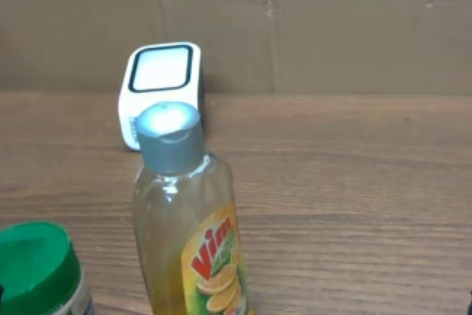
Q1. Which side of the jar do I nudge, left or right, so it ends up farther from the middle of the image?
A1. Right.

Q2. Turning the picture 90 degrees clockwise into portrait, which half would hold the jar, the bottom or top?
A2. Top.

